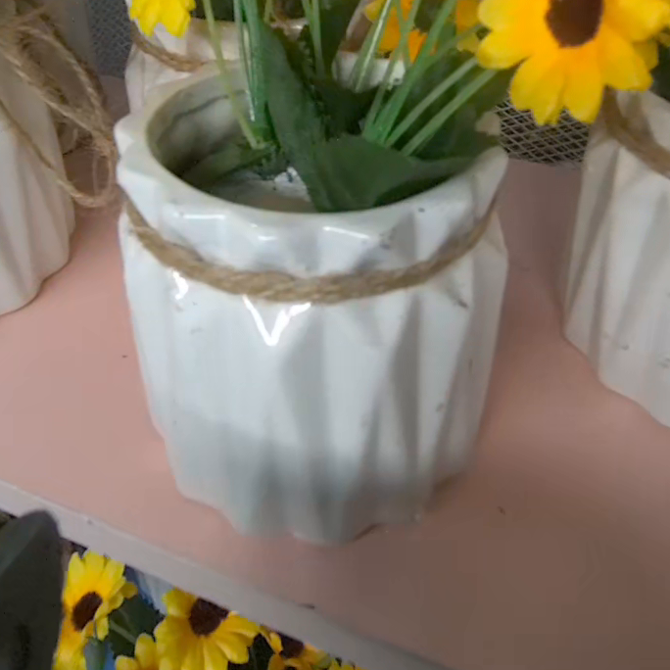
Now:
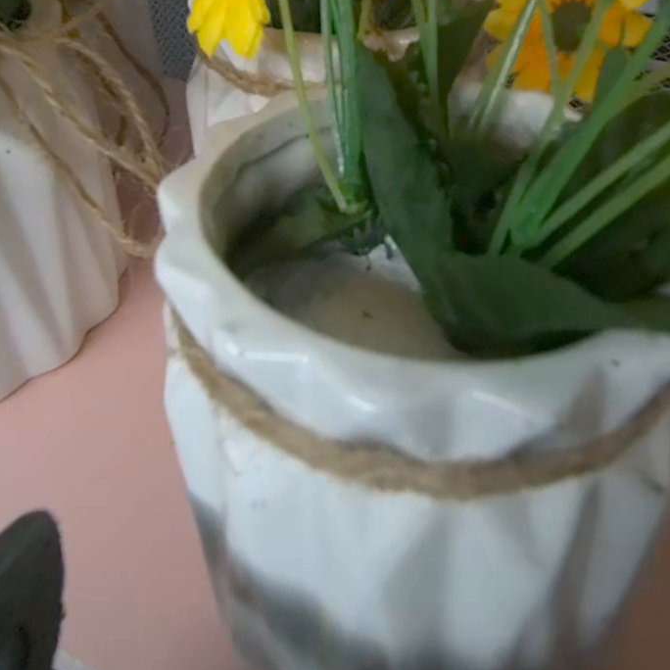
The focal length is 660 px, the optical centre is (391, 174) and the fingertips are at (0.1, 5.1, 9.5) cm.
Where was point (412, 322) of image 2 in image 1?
[299, 204]
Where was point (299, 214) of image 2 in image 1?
[221, 152]
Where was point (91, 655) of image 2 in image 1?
[68, 502]
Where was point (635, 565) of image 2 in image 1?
[454, 362]
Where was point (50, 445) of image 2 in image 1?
[20, 368]
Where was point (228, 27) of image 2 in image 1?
[162, 14]
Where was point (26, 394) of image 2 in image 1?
out of view
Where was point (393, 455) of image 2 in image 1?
[282, 275]
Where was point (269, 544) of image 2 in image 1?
[204, 363]
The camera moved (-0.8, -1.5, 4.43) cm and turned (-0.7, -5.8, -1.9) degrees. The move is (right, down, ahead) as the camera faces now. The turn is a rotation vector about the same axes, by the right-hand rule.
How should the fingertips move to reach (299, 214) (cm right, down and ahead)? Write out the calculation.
In image 1: (221, 152)
Lens distortion: small
Corrected for the turn = (221, 152) rotated by (0.7, 5.8, 1.9) degrees = (292, 140)
Parallax in y = 140 - 214 = -74 px
Pixels from centre = 140 - 174 = -34 px
Depth = (focal length · move down - pixels from centre · move ahead) / parallax = (660 · (-1.5) - (-34) · 4.43) / (-74) = (-990 - (-150.62)) / (-74) = -839.38 / (-74) = 11.3 cm
Right of the camera = (x - centre x) · depth / focal length = (299 - 391) · 11.3 / 660 = -1.6 cm
Down from the camera = (y - centre y) · depth / focal length = (214 - 174) · 11.3 / 660 = 0.7 cm
Offset = (right, down, depth) - fingertips = (-1.6, 0.7, 11.3) - (0.1, 5.1, 9.5) = (-1.7, -4.4, 1.8) cm
Would the fingertips close on that exact spot? no
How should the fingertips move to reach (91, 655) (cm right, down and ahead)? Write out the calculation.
In image 1: (68, 502)
Lens distortion: small
Corrected for the turn = (68, 502) rotated by (0.7, 5.8, 1.9) degrees = (139, 469)
Parallax in y = 469 - 655 = -186 px
Pixels from centre = 469 - 174 = 295 px
Depth = (focal length · move down - pixels from centre · move ahead) / parallax = (660 · (-1.5) - 295 · 4.43) / (-186) = (-990 - 1306.85) / (-186) = -2296.85 / (-186) = 12.3 cm
Right of the camera ≈ -5.6 cm
Down from the camera ≈ 8.4 cm
Offset = (right, down, depth) - fingertips = (-5.6, 8.4, 12.3) - (0.1, 5.1, 9.5) = (-5.7, 3.3, 2.8) cm
Would the fingertips close on that exact spot? no
